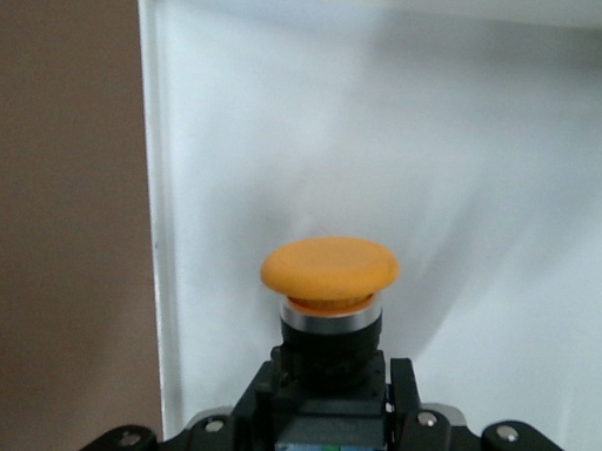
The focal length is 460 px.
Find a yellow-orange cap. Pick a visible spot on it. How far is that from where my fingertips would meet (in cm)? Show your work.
Where the fingertips would meet: at (335, 382), depth ~ 16.4 cm
Yellow-orange cap: at (327, 268), depth ~ 12.9 cm
Ahead = object depth - fingertip depth = 12.9 - 16.4 = -3.5 cm
Right of the fingertips ~ 0.0 cm
Down from the fingertips ~ -4.5 cm
Straight-line distance = sqrt(ahead**2 + right**2 + down**2) = sqrt((-3.5)**2 + 0.0**2 + (-4.5)**2) = 5.7 cm
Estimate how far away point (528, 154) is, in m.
0.195
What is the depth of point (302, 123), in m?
0.185
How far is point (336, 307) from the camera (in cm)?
12.7
